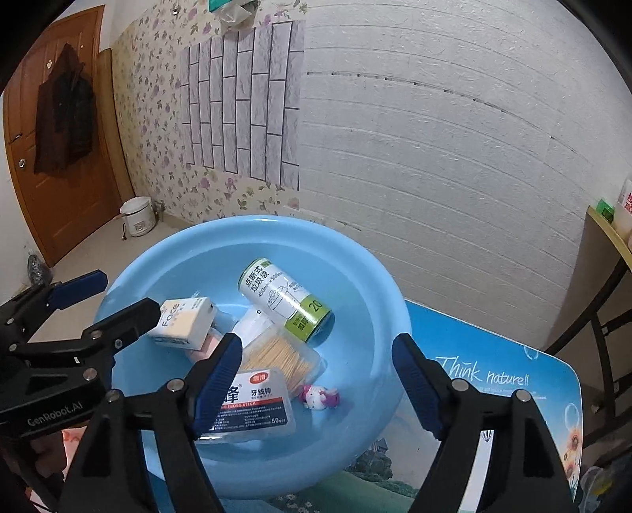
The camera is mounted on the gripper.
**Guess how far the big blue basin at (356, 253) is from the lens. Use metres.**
0.220 metres

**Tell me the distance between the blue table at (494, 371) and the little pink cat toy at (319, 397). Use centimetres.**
22.3 centimetres

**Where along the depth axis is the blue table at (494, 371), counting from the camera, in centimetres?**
22.1 centimetres

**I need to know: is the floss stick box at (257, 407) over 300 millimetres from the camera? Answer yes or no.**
No

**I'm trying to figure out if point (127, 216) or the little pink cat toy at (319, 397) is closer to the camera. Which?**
The little pink cat toy at (319, 397)

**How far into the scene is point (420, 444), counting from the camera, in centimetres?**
16.7 centimetres

